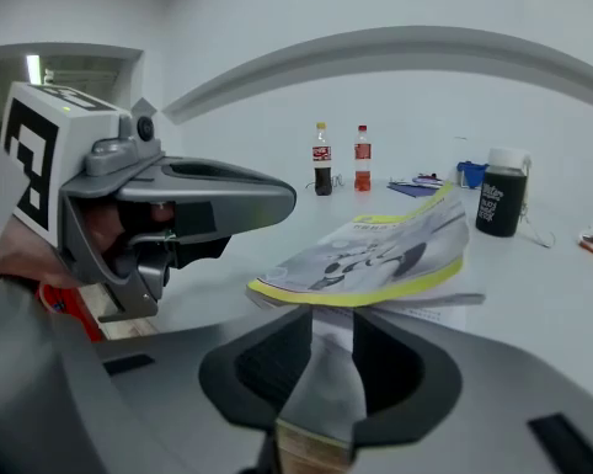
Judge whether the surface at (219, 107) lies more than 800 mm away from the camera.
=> yes
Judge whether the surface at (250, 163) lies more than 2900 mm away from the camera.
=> no
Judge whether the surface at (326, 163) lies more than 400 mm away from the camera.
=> yes
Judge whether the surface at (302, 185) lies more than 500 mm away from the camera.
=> yes
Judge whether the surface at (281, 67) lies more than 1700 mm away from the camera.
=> no
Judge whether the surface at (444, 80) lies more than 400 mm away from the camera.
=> yes
